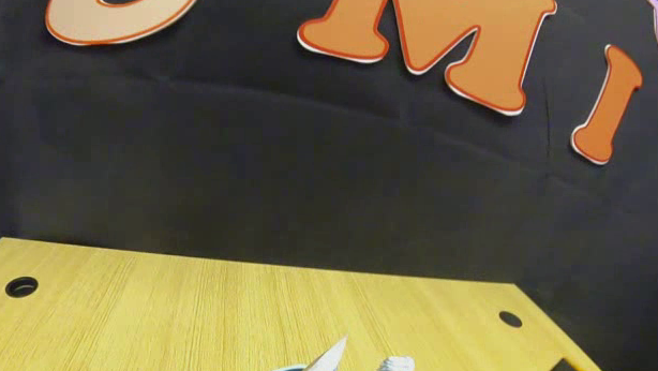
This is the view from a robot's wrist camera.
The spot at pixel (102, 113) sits 0.436 meters from the camera.
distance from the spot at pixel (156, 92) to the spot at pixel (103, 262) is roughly 0.329 meters
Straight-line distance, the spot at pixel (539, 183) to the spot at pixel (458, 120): 0.241 meters.
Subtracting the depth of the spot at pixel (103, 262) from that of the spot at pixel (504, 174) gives 0.101 meters.
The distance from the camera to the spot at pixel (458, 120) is 0.531 meters.
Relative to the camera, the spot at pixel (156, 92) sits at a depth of 0.445 meters.
